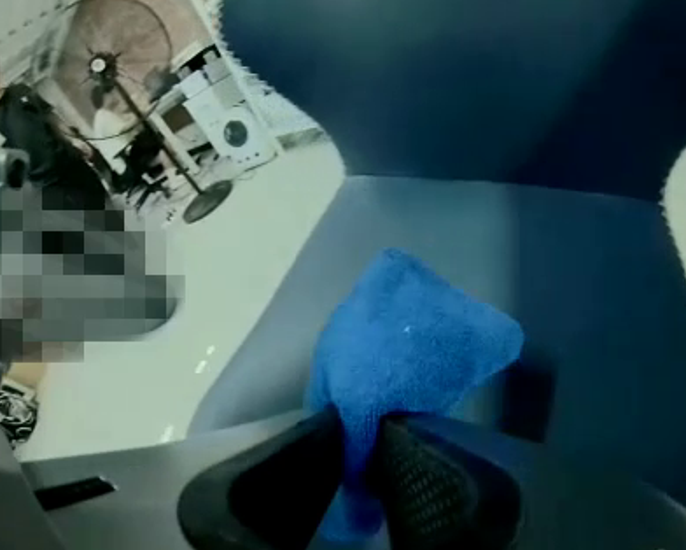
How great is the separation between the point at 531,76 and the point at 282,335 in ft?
0.97

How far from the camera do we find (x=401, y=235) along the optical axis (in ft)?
0.79

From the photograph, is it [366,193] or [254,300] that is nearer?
[366,193]

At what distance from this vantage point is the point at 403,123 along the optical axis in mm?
233

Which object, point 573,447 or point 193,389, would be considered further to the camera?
point 193,389

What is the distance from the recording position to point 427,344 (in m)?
0.11

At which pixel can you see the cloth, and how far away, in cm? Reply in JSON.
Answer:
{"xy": [405, 345], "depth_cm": 10.4}

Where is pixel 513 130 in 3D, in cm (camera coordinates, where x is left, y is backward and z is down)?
(-14.5, -18.5, -12.5)

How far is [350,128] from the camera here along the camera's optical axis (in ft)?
0.87

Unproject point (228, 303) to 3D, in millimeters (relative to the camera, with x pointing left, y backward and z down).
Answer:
(443, -979, 111)

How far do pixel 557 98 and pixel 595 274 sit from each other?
5.49 inches

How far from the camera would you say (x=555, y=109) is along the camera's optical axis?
15.3cm

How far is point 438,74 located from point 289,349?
0.27 meters

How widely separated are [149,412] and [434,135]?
1.21 meters

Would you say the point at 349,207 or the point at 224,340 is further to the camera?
the point at 224,340

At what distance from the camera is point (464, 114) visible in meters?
0.20

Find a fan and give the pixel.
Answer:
(116, 70)

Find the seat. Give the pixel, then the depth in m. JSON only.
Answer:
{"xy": [580, 300], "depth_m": 0.143}

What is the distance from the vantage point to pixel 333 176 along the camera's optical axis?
1.23 metres

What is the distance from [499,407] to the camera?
0.13 meters
